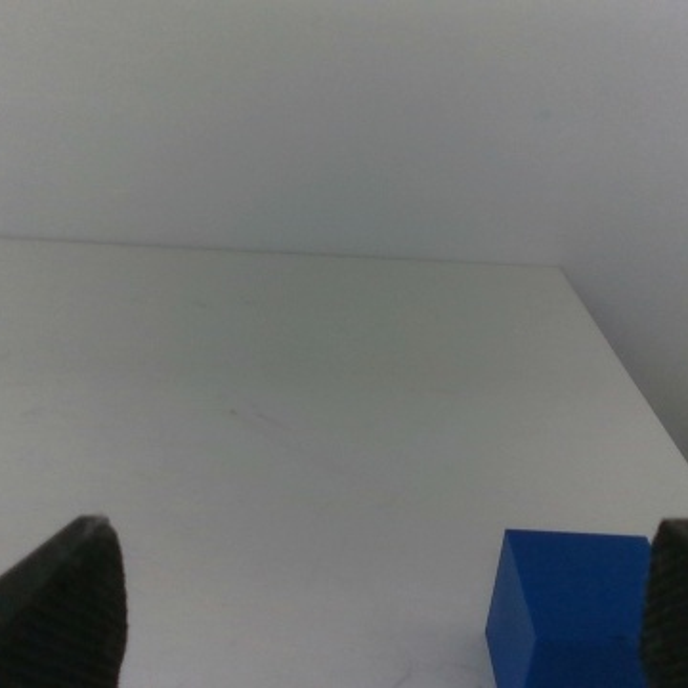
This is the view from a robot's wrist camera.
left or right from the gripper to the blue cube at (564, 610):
Right
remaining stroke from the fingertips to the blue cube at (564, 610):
12 cm
